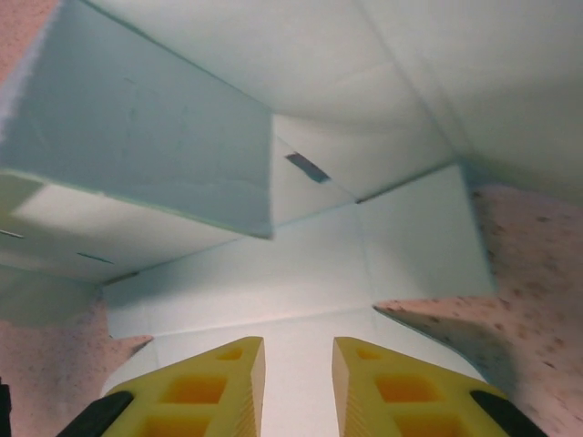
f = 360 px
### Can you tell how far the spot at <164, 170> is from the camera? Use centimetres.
It's roughly 6.6 centimetres from the lens.

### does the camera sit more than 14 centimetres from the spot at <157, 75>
no

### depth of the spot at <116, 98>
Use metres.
The depth is 0.063 metres.

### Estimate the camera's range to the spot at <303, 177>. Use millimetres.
I'd say 121 millimetres.

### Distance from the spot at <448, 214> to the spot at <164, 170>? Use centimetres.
9.0 centimetres

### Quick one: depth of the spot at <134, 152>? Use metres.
It's roughly 0.063 metres from the lens.

